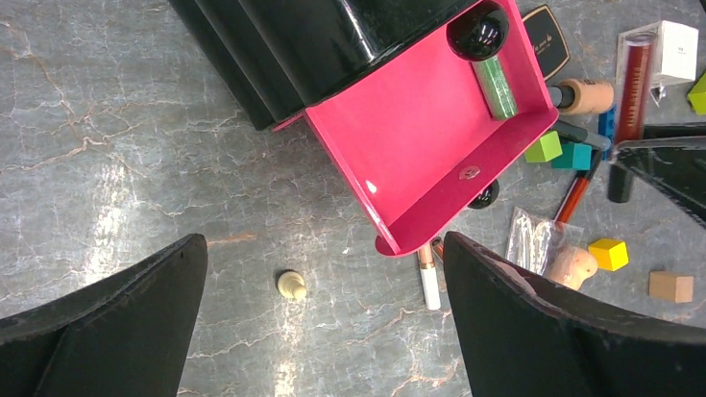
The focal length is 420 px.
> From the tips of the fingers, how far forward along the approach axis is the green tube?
Approx. 17.9 centimeters.
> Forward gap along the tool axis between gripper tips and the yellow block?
Approx. 14.5 centimeters.
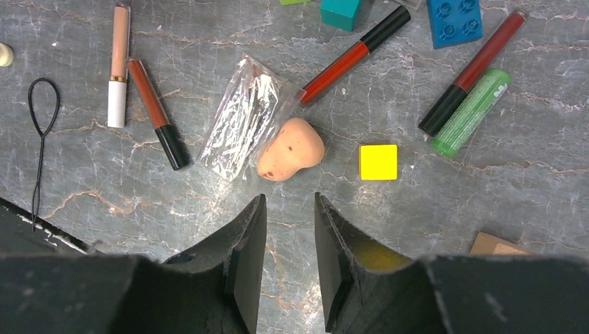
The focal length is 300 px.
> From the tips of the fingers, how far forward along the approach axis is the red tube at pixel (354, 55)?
Approx. 12.6 centimeters.
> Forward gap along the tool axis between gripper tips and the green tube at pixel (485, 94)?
Approx. 9.0 centimeters.
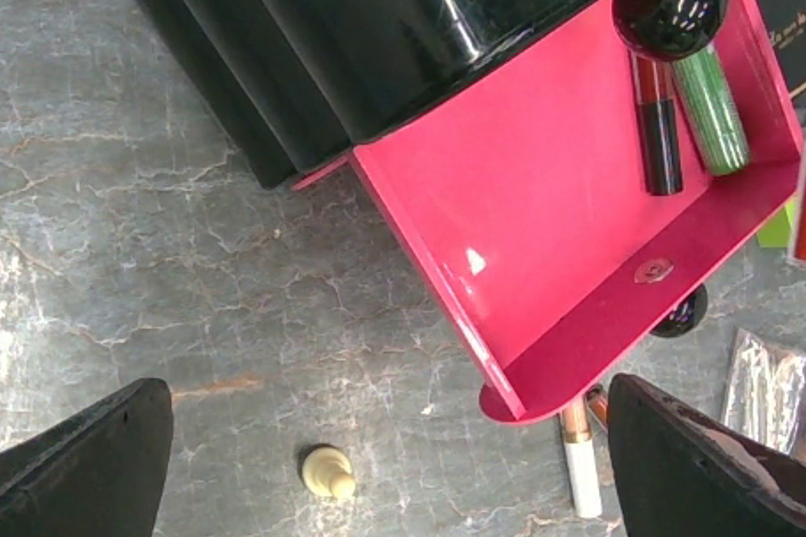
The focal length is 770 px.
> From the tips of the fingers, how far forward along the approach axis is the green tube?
Approx. 16.9 centimeters.
